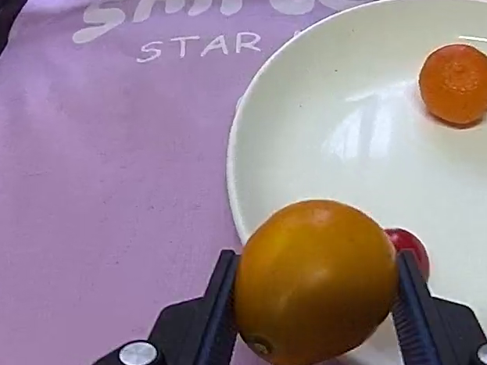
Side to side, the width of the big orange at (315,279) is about 0.037 m.
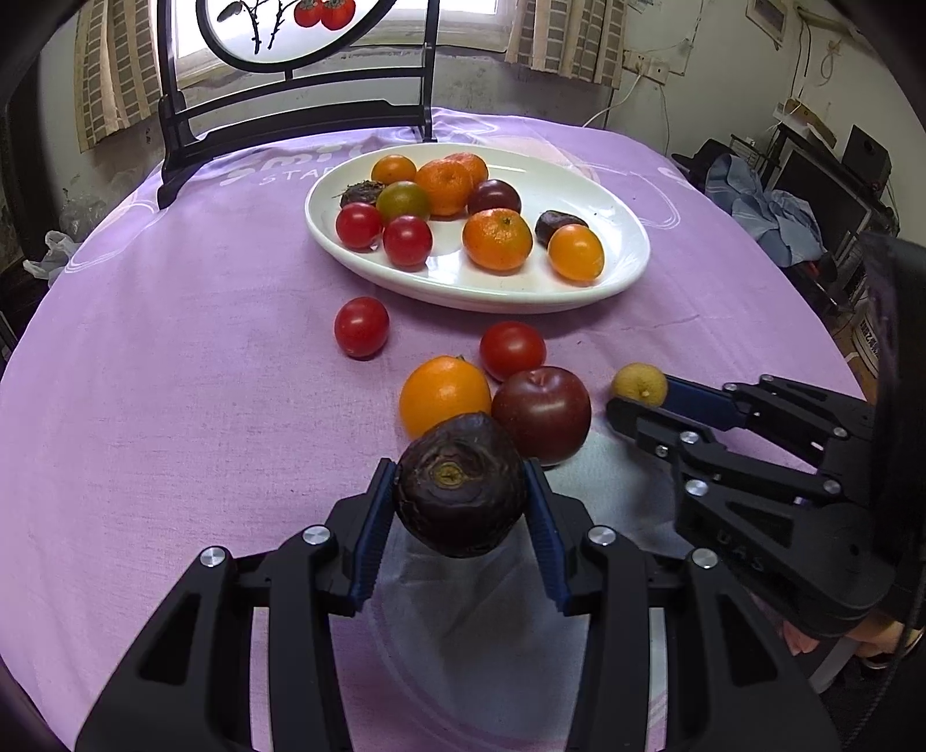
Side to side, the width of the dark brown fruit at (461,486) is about 0.042 m.
